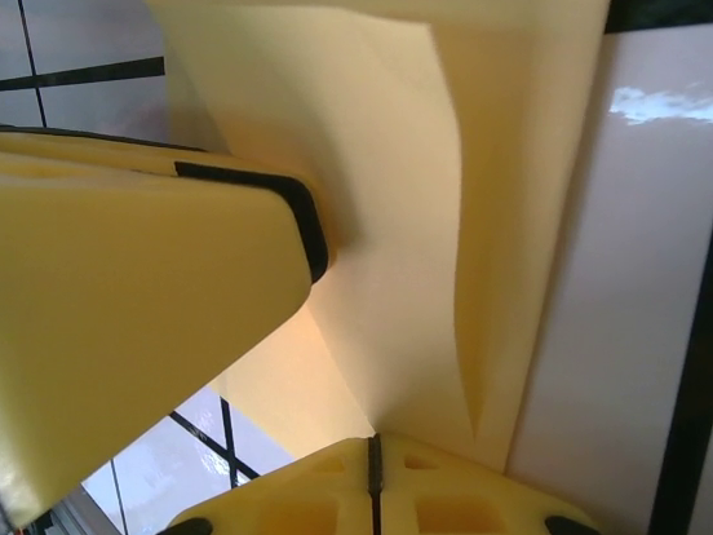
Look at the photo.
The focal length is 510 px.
Input: Which has more distance from the camera: the spot at pixel column 603, row 446 or the spot at pixel column 191, row 98? Reply in plain English.
Output: Probably the spot at pixel column 191, row 98.
Input: Which of the spot at pixel column 51, row 341 or the spot at pixel column 318, row 478 is the shorter distance from the camera? Reply in plain English.
Output: The spot at pixel column 51, row 341 is in front.
Input: Let me check the distance from the spot at pixel column 318, row 478 to the spot at pixel column 603, row 446. Reply in plain English.
Output: It's about 3.9 cm.
